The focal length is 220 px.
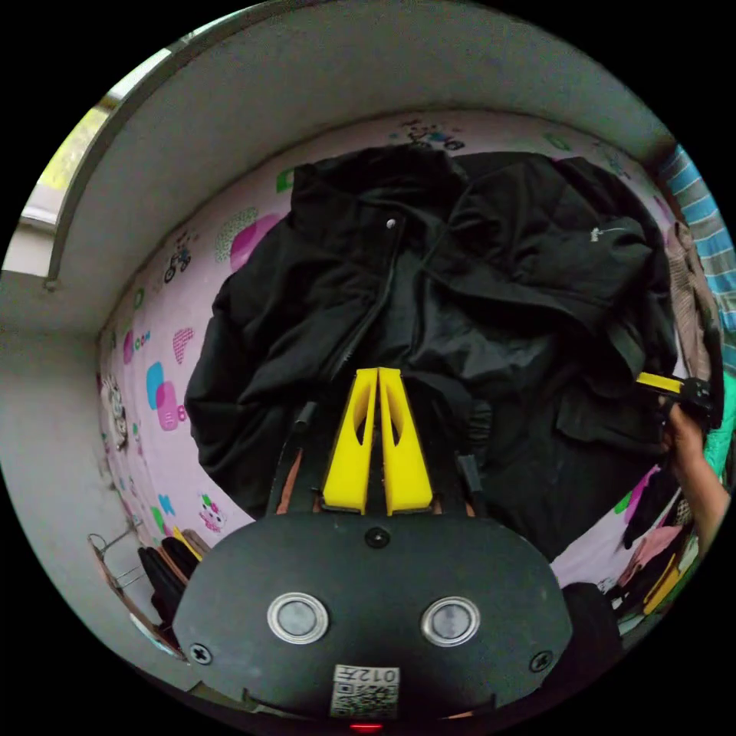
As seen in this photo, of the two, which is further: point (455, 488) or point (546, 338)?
point (546, 338)

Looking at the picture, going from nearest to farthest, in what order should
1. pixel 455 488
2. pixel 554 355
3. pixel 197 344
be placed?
pixel 455 488 → pixel 554 355 → pixel 197 344

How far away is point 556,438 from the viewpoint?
6.92 inches

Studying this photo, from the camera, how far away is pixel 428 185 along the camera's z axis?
0.196m

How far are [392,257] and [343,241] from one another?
0.060m

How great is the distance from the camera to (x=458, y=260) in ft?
0.636

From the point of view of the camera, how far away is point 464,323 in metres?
0.199

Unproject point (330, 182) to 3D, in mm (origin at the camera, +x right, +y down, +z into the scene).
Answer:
(-52, -240, 203)

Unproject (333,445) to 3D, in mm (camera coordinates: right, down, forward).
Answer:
(-14, 27, 79)

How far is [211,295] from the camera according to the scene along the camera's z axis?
310 millimetres

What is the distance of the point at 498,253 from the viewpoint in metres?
0.186

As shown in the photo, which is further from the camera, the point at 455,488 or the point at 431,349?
the point at 431,349

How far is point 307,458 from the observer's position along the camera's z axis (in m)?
0.073

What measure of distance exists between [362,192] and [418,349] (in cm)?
21.2

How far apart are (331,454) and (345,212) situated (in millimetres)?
262

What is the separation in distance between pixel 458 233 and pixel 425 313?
3.85 inches

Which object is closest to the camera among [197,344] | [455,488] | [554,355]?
[455,488]

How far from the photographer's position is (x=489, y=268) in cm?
19.2

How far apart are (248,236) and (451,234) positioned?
342mm

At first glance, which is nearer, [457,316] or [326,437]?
[326,437]

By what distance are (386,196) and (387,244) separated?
0.071 metres

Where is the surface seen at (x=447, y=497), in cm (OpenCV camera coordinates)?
(2.5, 4.0, 6.1)

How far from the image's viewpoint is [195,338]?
310mm
